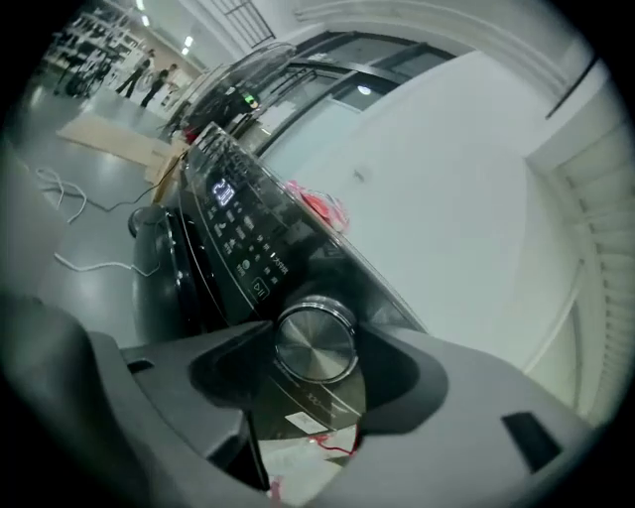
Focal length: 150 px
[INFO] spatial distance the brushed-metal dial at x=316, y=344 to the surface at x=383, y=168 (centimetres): 101.2
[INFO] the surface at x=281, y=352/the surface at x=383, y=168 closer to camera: surface at x=281, y=352
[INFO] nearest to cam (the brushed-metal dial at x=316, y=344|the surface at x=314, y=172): brushed-metal dial at x=316, y=344
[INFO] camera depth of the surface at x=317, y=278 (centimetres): 11.3
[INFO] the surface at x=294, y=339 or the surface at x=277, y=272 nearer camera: surface at x=294, y=339
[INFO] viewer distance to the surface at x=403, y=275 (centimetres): 73.5
